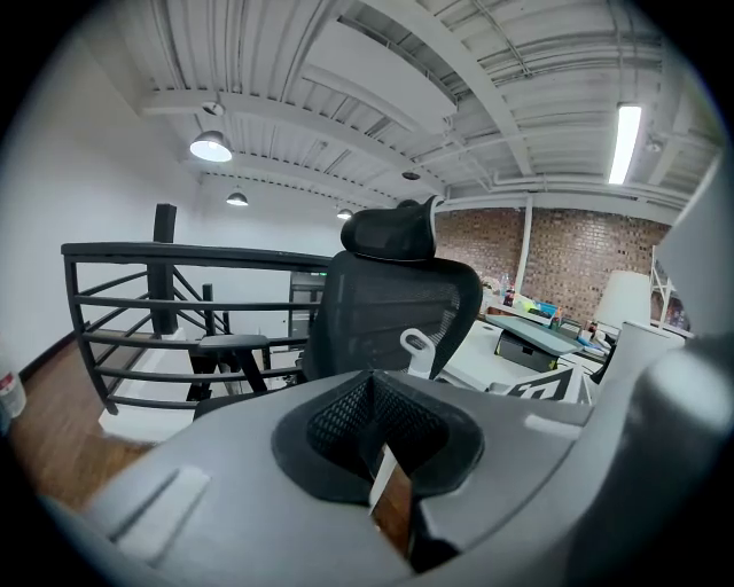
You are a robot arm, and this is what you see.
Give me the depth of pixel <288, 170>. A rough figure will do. 337cm
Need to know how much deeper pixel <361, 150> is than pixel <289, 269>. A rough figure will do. 161cm
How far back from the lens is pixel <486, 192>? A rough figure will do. 285cm
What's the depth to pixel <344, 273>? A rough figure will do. 56cm
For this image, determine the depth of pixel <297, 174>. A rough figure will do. 352cm
